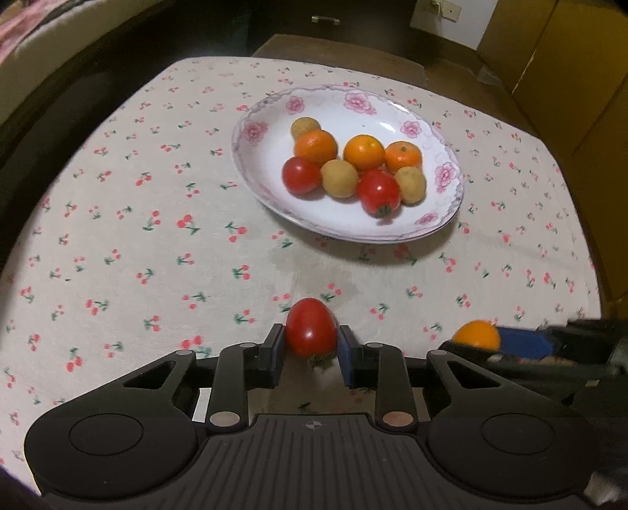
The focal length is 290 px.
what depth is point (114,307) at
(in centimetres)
~16.5 cm

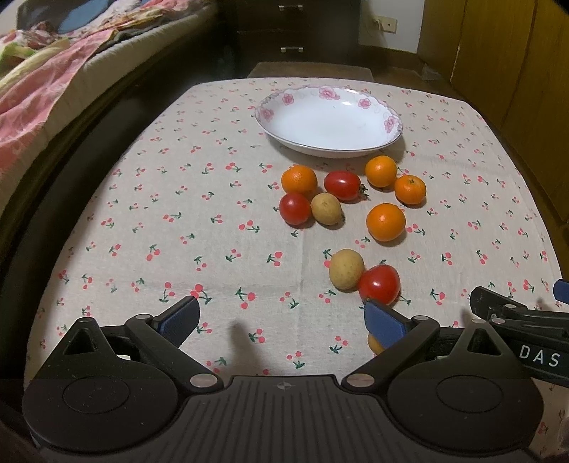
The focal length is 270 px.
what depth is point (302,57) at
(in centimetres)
~94.1 cm

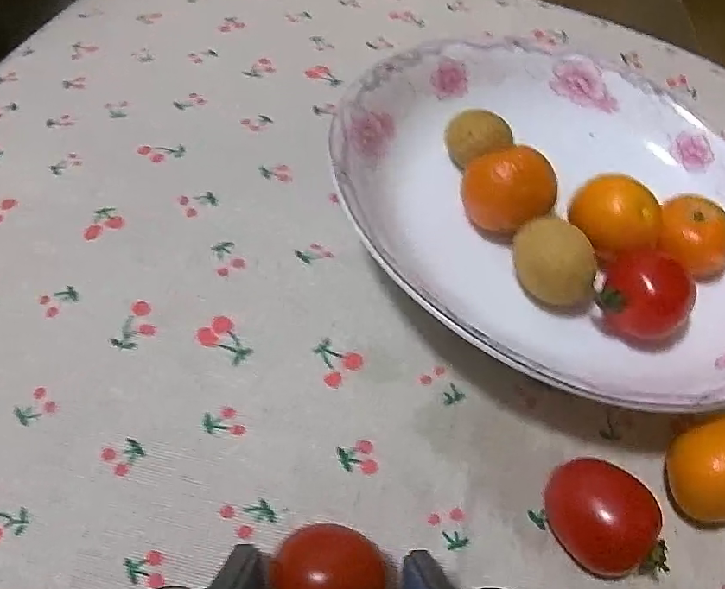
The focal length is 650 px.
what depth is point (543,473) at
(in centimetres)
~18.7 cm

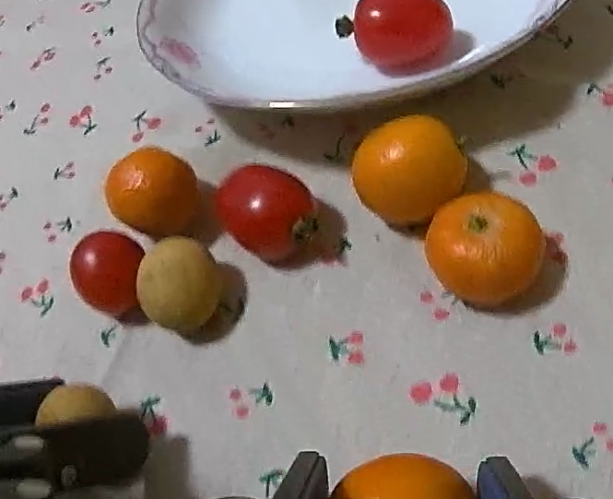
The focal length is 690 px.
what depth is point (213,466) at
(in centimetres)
~19.7 cm

